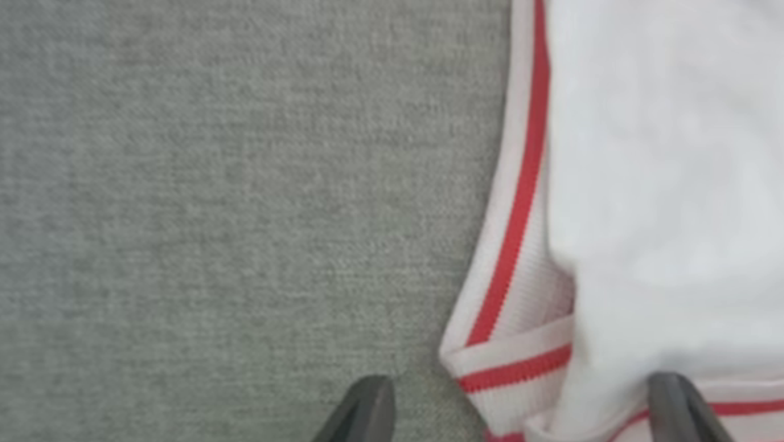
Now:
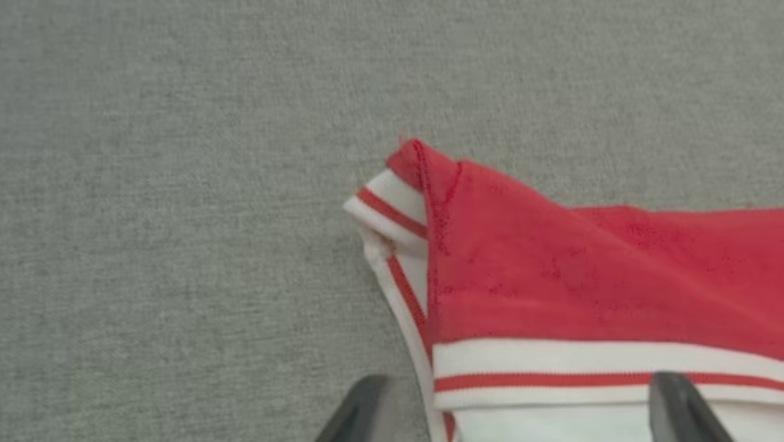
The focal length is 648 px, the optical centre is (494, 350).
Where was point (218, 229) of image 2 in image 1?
out of view
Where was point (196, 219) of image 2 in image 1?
out of view
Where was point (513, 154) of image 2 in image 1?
out of view
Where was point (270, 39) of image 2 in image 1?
out of view
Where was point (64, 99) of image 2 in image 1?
out of view
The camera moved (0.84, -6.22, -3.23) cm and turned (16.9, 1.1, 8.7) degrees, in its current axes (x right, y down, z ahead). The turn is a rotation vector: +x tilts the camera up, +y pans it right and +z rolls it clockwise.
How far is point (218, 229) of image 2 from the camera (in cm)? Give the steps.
In image 1: out of view, so can't triangulate
Depth by eye ≈ 18.4 cm
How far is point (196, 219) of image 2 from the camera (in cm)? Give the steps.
In image 1: out of view, so can't triangulate
Depth by eye ≈ 18.4 cm
